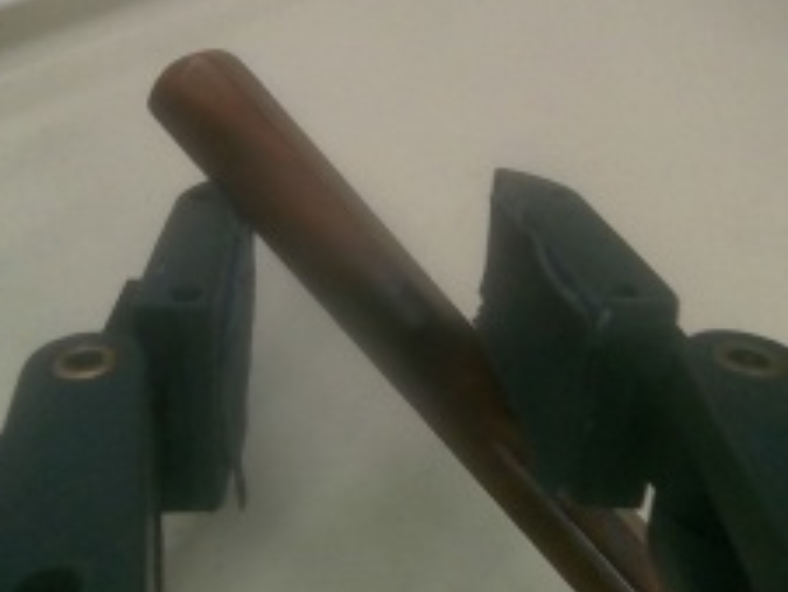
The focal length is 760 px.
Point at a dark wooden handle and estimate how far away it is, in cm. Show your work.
Position in the image: (211, 103)
Endpoints: (382, 365), (451, 305)
Apparent span = √((451 − 382)² + (365 − 305)²) = 91 px
Real span ≈ 1.1 cm
Depth = focal length × real span ÷ apparent span = 760 × 1.1 ÷ 91 = 9.2 cm
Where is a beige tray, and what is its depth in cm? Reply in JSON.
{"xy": [590, 8], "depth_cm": 23.2}
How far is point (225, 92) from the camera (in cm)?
9.0
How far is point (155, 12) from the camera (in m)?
0.179
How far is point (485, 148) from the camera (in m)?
0.183
